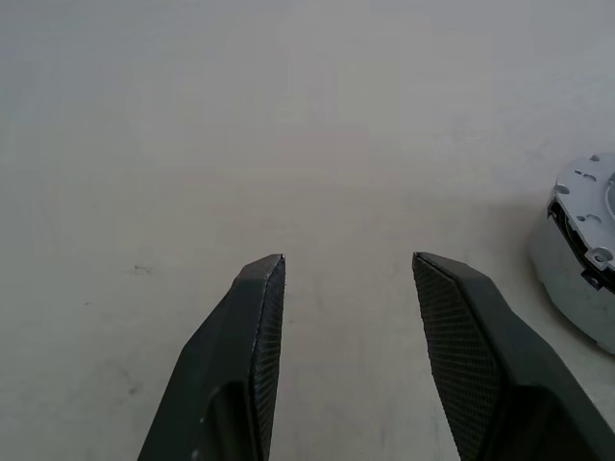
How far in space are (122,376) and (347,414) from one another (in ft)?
0.31

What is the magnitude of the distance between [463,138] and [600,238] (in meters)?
0.12

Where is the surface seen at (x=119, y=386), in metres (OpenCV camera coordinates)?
(-0.074, 0.060, 0.148)

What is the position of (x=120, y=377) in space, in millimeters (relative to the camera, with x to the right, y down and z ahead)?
(-75, 58, 150)

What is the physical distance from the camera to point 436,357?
0.09 metres

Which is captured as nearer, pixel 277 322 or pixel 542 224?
pixel 277 322

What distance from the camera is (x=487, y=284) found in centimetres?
7.5

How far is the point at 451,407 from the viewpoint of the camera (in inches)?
3.06

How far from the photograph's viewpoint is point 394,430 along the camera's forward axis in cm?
11.1

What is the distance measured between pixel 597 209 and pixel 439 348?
11.8 cm

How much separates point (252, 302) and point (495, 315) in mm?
44

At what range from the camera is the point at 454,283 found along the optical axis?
0.251 feet

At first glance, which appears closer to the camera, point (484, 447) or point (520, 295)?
point (484, 447)

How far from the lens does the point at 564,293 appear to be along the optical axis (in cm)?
15.8

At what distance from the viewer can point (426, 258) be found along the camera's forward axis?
0.318ft

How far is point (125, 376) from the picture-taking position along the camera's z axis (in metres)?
0.15

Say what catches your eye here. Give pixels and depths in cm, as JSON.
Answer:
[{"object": "motor housing", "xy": [581, 264], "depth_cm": 14.7}]
